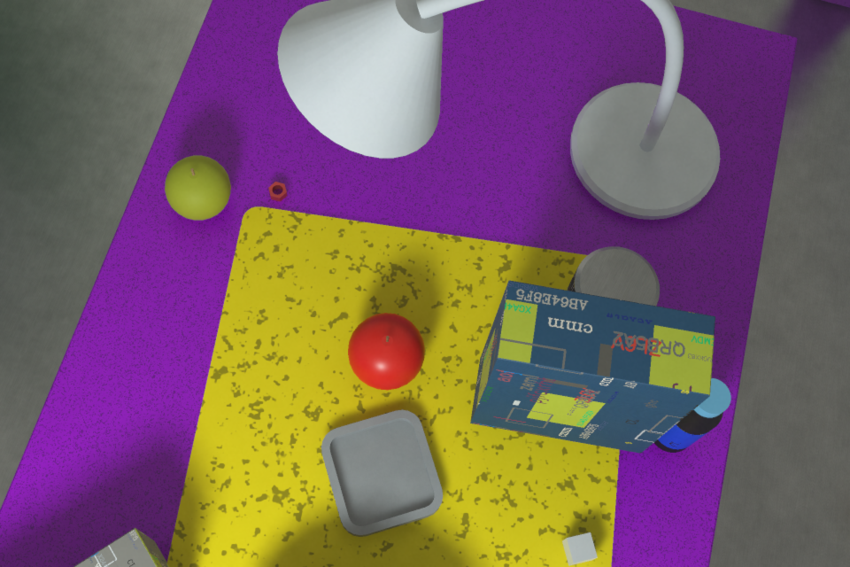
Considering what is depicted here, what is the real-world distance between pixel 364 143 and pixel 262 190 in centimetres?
27.2

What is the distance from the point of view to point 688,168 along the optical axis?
1.052 m

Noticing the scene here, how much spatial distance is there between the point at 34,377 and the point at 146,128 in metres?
0.491

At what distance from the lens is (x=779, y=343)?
1.842 m

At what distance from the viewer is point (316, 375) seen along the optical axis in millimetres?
972

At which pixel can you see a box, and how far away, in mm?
(591,368), 773 mm

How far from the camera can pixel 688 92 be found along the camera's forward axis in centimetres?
110.5

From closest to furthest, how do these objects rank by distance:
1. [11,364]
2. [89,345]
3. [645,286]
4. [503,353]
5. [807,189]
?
1. [503,353]
2. [645,286]
3. [89,345]
4. [11,364]
5. [807,189]

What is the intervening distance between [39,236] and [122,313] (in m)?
0.941

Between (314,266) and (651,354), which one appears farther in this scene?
(314,266)

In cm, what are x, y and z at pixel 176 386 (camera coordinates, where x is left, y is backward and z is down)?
(22.7, -96.2, 9.4)

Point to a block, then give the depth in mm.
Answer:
[579,548], 908 mm

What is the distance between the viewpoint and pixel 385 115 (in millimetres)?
782

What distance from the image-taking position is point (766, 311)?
1.862m

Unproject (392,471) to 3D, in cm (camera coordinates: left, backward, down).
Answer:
(2.9, -94.1, 16.8)

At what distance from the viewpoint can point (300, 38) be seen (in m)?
0.787

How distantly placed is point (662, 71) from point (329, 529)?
1.912 feet

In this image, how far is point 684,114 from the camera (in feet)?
3.524

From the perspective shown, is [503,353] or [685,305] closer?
[503,353]
